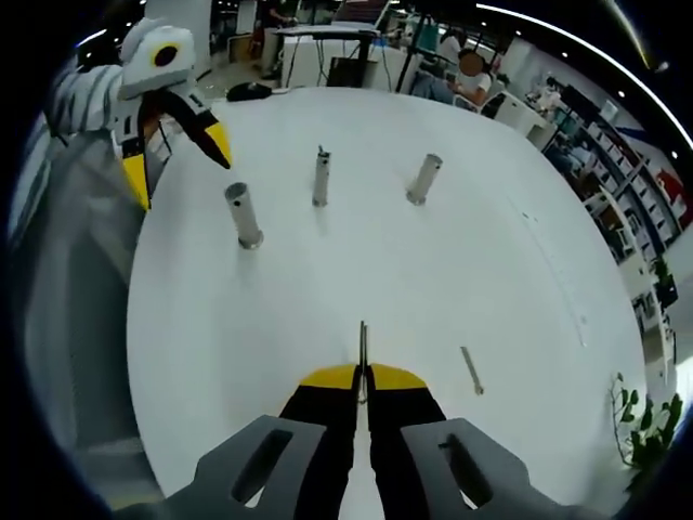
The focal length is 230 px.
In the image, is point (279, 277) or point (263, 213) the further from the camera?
point (263, 213)

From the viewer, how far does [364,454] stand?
132 millimetres

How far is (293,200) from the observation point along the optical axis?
0.790 ft

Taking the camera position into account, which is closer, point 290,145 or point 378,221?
point 378,221

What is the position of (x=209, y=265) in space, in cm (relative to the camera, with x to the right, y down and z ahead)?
(-14.0, 0.2, 18.4)

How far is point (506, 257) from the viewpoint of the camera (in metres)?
0.264

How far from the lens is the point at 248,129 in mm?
306

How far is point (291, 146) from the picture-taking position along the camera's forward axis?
0.293m

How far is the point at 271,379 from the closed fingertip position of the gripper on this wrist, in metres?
0.079

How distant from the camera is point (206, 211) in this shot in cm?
21.3

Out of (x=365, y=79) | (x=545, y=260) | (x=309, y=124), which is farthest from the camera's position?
(x=365, y=79)

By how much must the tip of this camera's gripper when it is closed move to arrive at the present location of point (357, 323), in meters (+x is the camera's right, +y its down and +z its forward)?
(-0.004, -0.012, 0.062)

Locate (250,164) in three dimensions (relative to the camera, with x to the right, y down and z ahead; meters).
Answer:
(-0.142, -0.133, 0.261)

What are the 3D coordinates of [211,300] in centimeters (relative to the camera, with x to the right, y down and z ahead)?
(-12.8, 3.2, 17.0)

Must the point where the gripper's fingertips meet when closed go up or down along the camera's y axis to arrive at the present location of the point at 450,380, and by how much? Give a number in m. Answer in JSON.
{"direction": "down", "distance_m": 0.042}

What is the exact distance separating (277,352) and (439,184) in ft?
0.976

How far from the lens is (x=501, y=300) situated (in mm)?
227

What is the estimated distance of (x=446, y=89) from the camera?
4.806ft

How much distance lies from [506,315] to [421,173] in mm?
191

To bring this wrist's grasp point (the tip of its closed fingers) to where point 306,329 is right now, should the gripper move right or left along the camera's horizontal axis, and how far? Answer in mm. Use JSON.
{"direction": "left", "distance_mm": 45}

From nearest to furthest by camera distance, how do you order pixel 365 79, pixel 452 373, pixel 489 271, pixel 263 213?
pixel 452 373 → pixel 263 213 → pixel 489 271 → pixel 365 79

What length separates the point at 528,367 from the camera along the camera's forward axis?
18.9cm

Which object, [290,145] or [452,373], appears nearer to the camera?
[452,373]

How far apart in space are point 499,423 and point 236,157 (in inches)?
17.77

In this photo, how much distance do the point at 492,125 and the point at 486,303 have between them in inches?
28.90

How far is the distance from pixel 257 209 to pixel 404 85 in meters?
2.120

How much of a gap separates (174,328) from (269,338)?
9.2 cm
